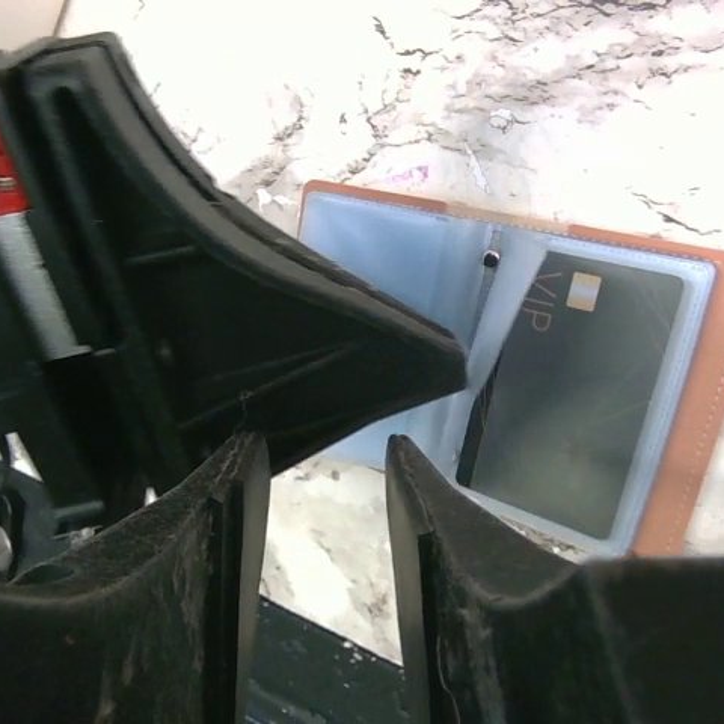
Based on the photo, the length of the black card located at x=563, y=400 is estimated at 0.086 meters.
The breadth of the black card located at x=563, y=400 is about 0.048 meters.
The z-distance from the camera to the black card located at x=563, y=400 is 0.214 meters.
